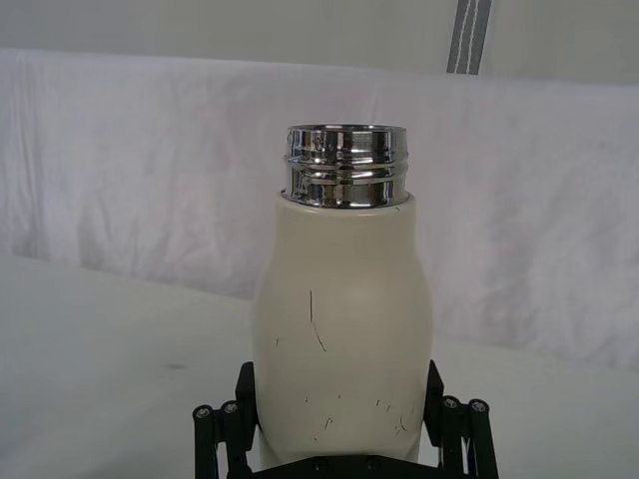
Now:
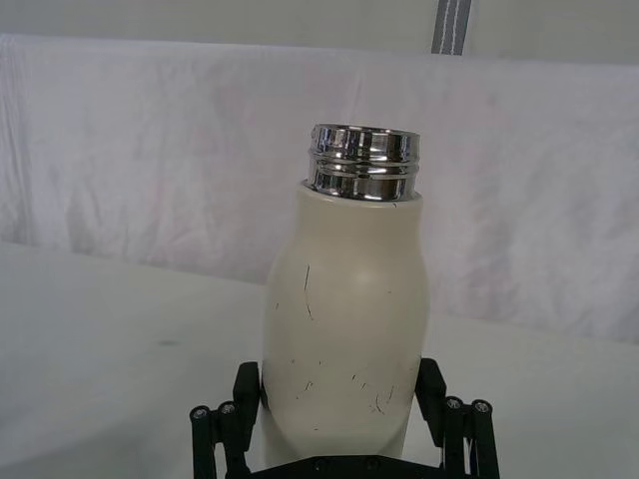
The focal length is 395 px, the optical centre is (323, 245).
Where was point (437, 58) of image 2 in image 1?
[453, 78]
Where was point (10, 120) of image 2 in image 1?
[25, 134]
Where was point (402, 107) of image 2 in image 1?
[418, 126]
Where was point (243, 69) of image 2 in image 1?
[256, 86]
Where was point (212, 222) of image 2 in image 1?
[221, 238]
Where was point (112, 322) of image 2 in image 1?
[117, 343]
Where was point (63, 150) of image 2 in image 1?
[75, 164]
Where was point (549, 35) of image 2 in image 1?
[568, 53]
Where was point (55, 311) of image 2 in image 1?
[60, 330]
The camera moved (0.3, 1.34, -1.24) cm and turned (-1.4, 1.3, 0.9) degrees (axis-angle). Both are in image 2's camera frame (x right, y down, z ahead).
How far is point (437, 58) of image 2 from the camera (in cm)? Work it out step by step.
Match in image 1: (453, 78)
Lens distortion: small
Without the rotation = (453, 78) rotated by (1.4, -1.3, -0.9) degrees = (442, 66)
Shift in y = 66 - 58 = 8 px, too small to triangulate
Depth by eye ≈ 47.4 cm
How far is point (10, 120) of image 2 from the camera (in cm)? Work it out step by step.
Match in image 1: (25, 134)
Lens distortion: small
Without the rotation = (25, 134) rotated by (1.4, -1.3, -0.9) degrees = (7, 126)
Shift in y = 126 - 120 = 6 px, too small to triangulate
Depth by eye ≈ 61.3 cm
